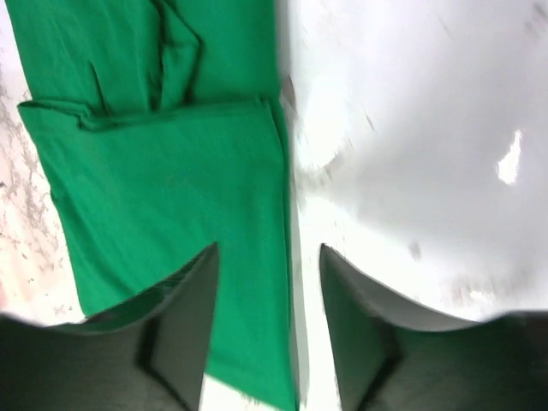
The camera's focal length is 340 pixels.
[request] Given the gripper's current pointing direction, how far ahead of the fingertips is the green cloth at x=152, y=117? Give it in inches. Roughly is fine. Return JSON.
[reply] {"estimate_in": 3}
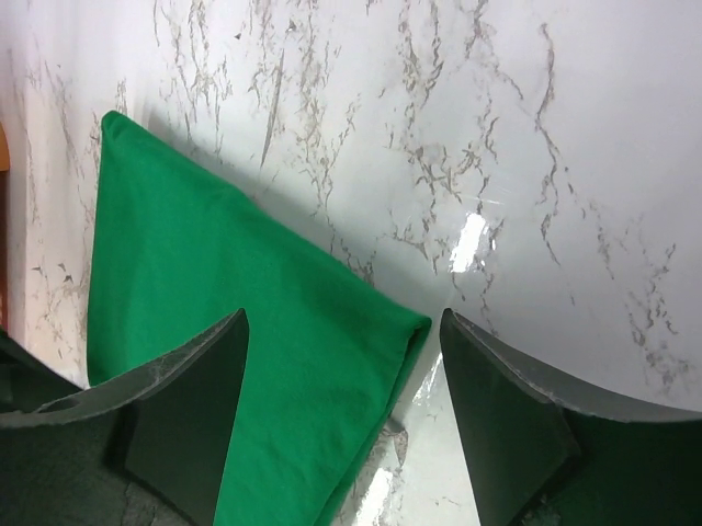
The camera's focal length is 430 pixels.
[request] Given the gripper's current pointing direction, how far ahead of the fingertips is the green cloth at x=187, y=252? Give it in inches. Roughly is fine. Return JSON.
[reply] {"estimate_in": 3}
